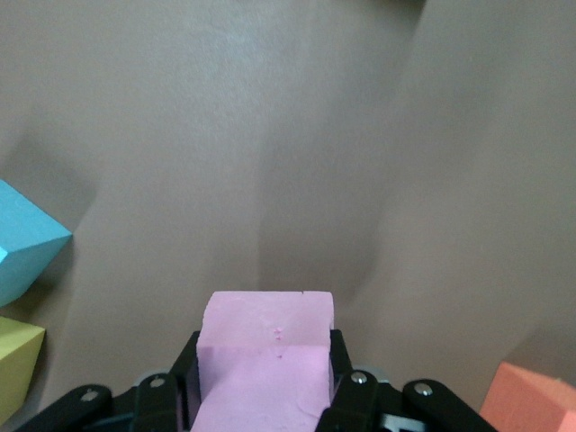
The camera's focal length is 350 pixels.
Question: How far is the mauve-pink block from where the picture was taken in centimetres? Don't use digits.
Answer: fourteen centimetres

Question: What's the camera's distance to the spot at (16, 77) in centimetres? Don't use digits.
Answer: twenty-three centimetres

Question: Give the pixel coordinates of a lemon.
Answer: not visible

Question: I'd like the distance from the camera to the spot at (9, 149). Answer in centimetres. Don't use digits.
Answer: twenty-three centimetres

